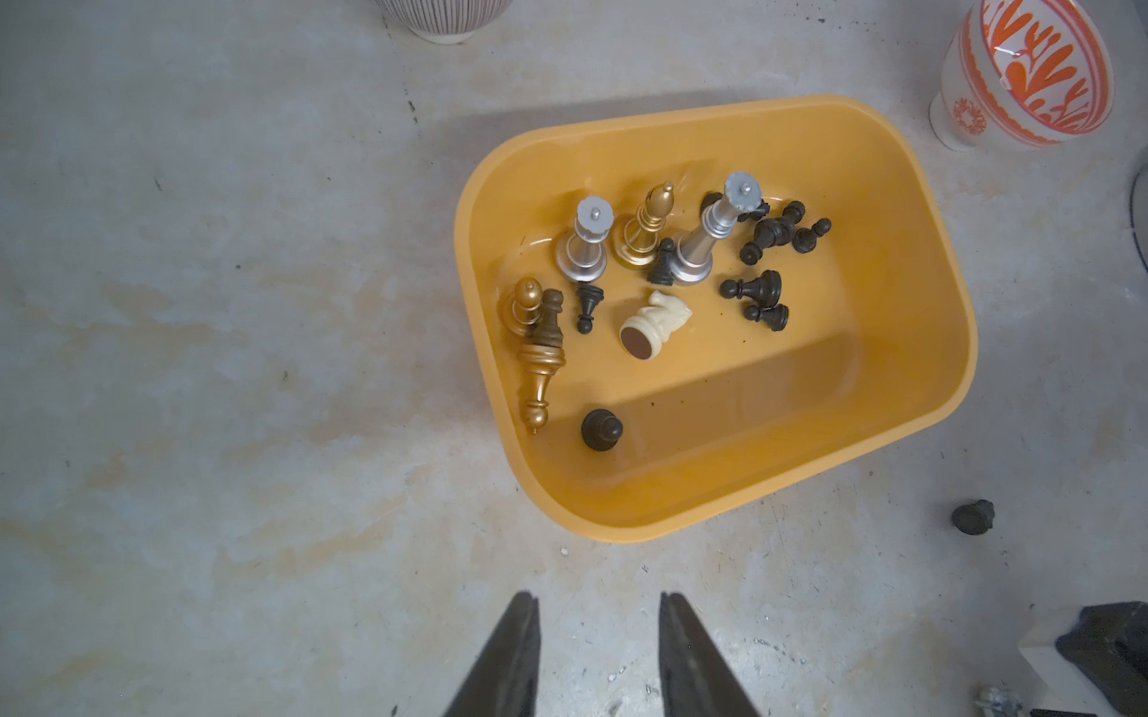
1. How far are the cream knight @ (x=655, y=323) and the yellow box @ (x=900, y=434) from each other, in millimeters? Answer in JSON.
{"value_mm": 123}
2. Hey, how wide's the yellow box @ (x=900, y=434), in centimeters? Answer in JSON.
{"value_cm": 16.4}
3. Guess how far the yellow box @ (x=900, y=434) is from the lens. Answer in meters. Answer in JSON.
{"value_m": 0.185}
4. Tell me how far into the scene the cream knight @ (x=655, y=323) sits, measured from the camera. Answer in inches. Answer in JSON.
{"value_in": 8.5}
